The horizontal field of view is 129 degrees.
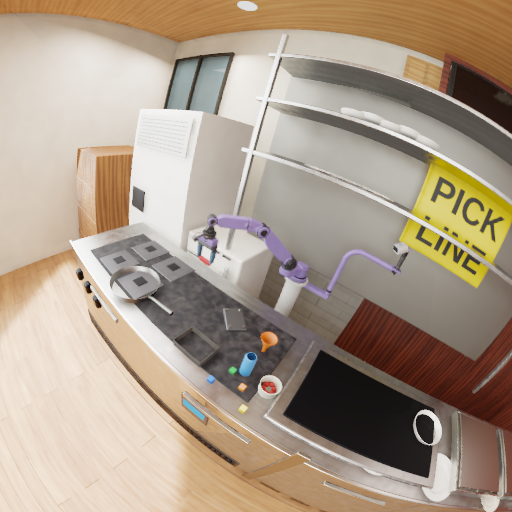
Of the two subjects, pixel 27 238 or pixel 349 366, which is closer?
pixel 349 366

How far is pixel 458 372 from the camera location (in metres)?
1.487

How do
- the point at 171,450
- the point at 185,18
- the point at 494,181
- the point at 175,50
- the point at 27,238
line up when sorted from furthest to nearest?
the point at 175,50 → the point at 27,238 → the point at 185,18 → the point at 171,450 → the point at 494,181

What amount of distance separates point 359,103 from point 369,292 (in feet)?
4.157

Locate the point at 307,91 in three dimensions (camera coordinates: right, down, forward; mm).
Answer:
(349, -1115, 1231)

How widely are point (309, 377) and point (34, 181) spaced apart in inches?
126.86

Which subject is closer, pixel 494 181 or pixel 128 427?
pixel 494 181

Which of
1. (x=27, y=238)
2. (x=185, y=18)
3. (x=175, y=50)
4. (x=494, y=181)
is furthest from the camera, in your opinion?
(x=175, y=50)

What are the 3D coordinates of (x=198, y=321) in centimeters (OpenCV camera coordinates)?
(-29.2, 33.3, 109.6)

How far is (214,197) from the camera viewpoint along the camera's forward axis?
1.734 metres

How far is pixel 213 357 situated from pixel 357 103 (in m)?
1.643

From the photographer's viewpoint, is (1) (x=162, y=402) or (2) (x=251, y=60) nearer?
(1) (x=162, y=402)

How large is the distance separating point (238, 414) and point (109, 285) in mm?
919

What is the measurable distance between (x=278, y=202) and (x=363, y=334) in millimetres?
1559

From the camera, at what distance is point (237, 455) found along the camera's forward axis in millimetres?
949

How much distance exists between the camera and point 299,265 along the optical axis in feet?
4.690

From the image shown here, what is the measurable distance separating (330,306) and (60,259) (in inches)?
132.26

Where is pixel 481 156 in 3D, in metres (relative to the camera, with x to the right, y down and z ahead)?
(1.337, -0.590, 0.770)

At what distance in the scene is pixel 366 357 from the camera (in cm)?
206.8

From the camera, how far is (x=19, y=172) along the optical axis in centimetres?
140.0

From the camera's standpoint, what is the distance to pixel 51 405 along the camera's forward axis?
914 millimetres

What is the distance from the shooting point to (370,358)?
2.044 m

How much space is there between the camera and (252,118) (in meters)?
2.011
